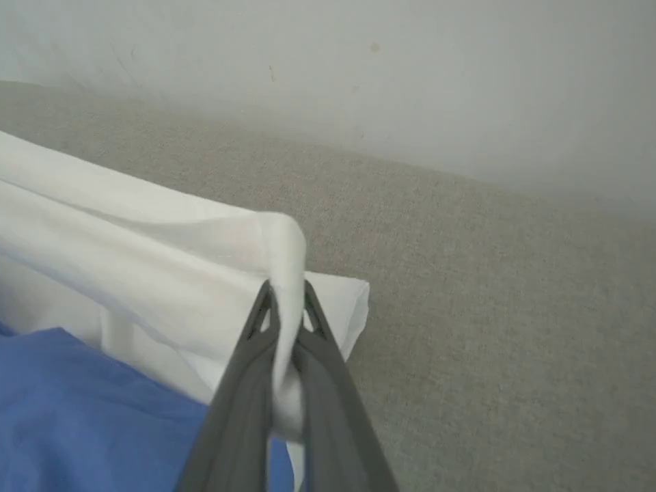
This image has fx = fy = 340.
> Who's closer to the camera, pixel <426, 31> or pixel <381, 269>?
pixel <381, 269>
> Depth reading at pixel <646, 234>? (Unit: inches) Number only.
11.4
> Please report the distance between the lens and pixel <227, 172>. (Unit: inches) Number only.
11.8
